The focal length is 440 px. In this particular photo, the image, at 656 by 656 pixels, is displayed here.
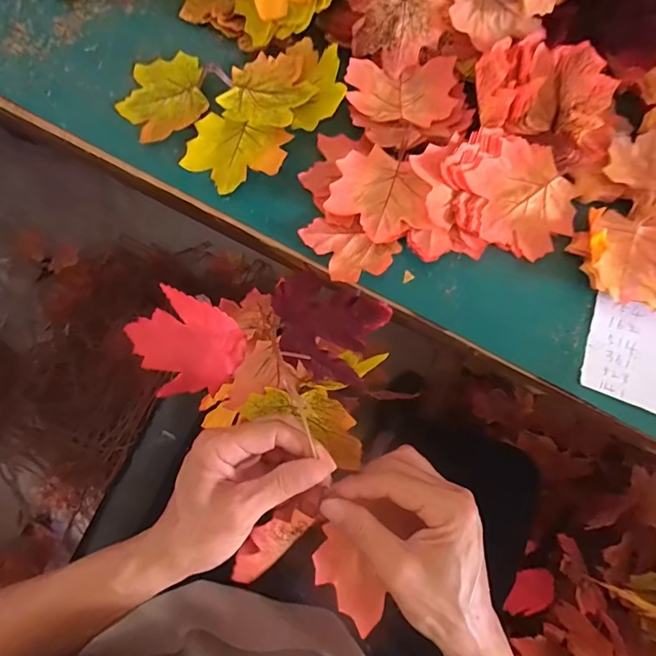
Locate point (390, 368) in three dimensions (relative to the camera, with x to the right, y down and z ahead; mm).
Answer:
(143, 92, 1013)

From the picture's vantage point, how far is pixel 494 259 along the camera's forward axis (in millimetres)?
368

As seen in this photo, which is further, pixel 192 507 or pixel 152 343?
pixel 152 343

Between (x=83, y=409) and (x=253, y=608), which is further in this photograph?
(x=83, y=409)

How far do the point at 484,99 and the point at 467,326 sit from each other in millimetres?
185

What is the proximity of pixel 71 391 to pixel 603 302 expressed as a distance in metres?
0.940

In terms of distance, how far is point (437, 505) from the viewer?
27.0 cm

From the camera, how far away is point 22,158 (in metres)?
0.965

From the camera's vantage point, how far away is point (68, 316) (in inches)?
40.21

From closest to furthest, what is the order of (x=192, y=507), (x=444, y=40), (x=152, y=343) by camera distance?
1. (x=192, y=507)
2. (x=152, y=343)
3. (x=444, y=40)

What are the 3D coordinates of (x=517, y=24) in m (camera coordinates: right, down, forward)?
(0.157, -0.251, 0.365)

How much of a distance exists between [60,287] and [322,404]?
91.9 centimetres

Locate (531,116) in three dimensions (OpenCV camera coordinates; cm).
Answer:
(16.9, -17.5, 36.4)

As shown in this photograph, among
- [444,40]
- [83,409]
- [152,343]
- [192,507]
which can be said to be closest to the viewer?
[192,507]

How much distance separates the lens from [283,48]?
0.410 m

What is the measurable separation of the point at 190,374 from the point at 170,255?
82.3cm

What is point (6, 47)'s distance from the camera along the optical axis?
1.363 ft

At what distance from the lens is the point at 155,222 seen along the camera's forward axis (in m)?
1.085

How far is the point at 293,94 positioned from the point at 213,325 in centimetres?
22.4

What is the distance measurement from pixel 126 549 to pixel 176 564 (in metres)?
0.042

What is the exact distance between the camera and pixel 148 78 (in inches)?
16.10

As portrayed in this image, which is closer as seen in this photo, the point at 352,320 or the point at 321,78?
the point at 352,320

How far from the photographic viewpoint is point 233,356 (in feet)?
1.107
